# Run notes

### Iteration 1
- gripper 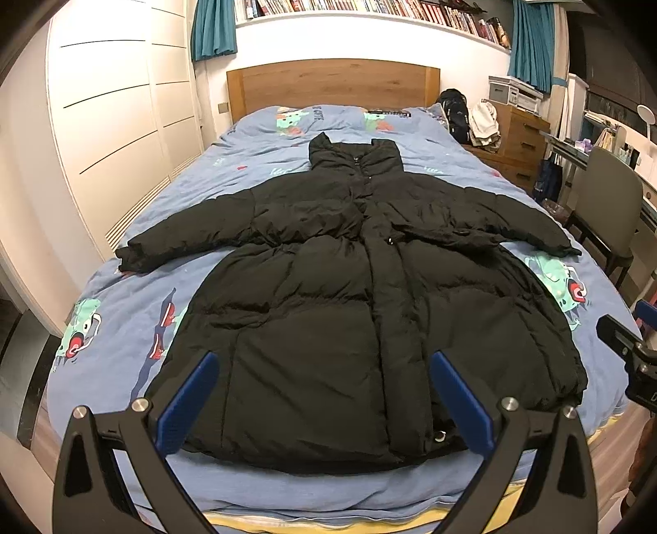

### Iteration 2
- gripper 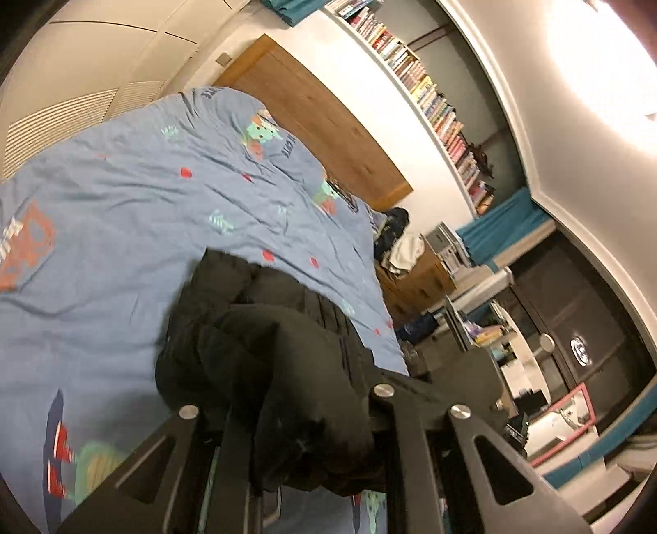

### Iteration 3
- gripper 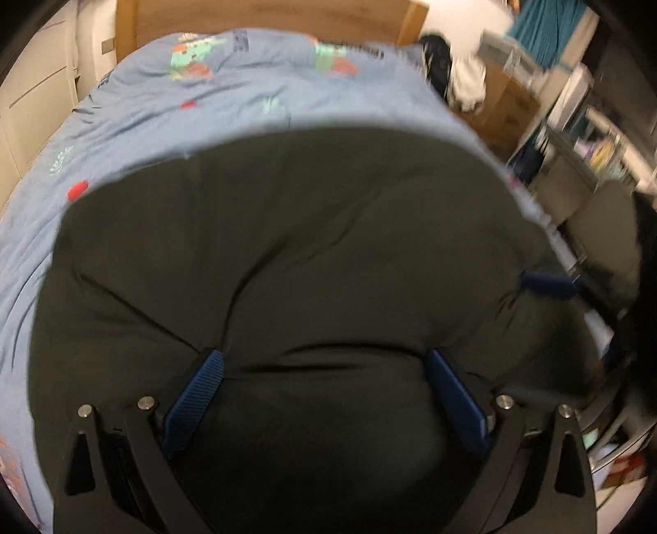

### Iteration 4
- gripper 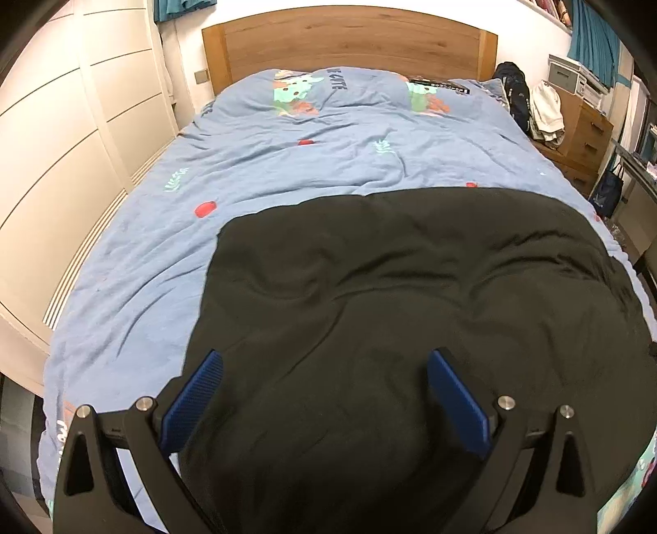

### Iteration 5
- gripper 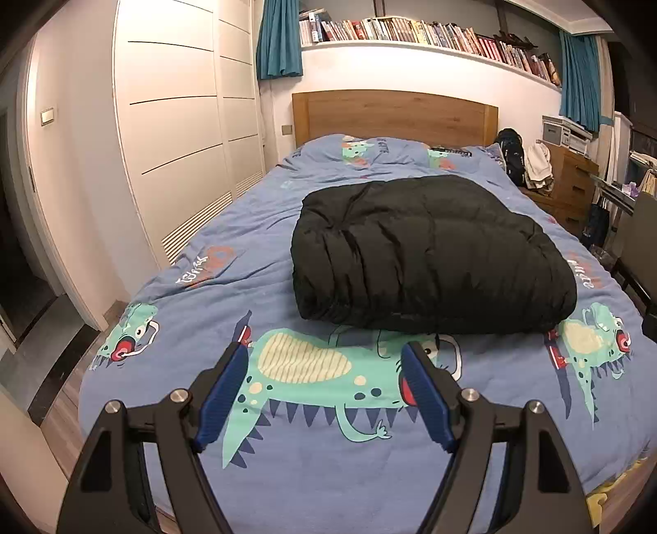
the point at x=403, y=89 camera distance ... 1431 mm.
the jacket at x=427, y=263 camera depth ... 319 mm.
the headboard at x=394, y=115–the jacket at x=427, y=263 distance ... 1737 mm.
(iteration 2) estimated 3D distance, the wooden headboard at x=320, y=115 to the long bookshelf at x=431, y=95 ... 867 mm.
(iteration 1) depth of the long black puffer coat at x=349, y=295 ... 308 mm.
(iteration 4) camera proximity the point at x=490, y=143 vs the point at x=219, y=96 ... The point at x=490, y=143.
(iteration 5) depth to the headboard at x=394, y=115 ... 1542 mm.
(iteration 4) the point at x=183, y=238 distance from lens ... 382 mm.
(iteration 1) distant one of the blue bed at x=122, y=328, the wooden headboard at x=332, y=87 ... The wooden headboard.
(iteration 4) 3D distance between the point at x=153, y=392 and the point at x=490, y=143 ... 996 mm.
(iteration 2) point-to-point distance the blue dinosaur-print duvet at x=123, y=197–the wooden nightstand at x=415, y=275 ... 2018 mm.
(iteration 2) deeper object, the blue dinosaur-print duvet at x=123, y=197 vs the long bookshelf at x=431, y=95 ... The long bookshelf.
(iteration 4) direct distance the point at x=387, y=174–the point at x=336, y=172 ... 101 mm.
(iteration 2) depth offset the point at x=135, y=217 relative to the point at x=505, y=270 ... -1671 mm.
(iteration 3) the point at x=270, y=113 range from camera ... 432 mm.
